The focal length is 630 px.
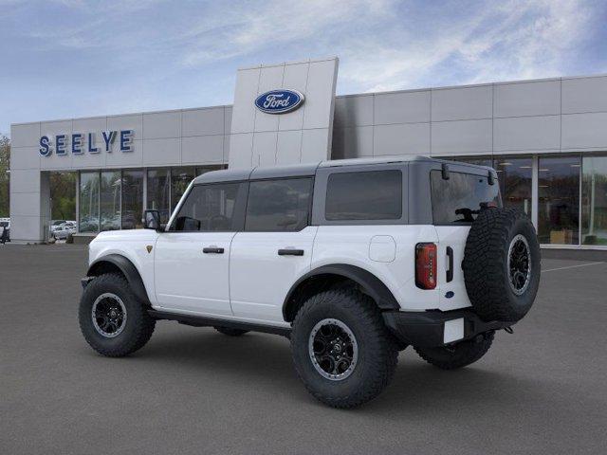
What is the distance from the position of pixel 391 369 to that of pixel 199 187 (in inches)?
107

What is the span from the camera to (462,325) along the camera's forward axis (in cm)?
480

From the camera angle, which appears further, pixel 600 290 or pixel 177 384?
pixel 600 290

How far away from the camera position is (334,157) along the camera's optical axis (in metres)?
25.0

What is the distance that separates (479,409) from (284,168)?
8.53ft

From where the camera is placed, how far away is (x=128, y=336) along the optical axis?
6.49m

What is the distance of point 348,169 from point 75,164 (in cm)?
2854

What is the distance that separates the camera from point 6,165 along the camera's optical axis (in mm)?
58031

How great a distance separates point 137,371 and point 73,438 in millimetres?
1876

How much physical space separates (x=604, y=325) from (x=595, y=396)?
382 cm

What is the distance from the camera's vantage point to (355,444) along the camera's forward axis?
13.5 ft

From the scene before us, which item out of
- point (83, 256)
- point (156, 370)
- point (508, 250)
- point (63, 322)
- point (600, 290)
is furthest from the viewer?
point (83, 256)

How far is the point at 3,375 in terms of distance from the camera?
5.77m

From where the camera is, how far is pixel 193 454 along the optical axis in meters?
3.92

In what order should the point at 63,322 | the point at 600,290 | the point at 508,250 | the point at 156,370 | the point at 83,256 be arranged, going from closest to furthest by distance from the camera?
the point at 508,250 → the point at 156,370 → the point at 63,322 → the point at 600,290 → the point at 83,256

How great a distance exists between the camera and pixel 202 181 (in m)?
6.27

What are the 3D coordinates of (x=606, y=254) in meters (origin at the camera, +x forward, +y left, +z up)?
(22.41, -10.73, -0.96)

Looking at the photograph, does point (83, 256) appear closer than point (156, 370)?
No

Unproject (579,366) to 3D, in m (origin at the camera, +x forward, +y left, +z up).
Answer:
(6.27, -2.74, -1.38)

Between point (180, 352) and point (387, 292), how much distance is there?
10.2 feet

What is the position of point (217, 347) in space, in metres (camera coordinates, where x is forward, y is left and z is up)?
(7.25, 0.98, -1.37)

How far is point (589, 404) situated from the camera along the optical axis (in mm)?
5031
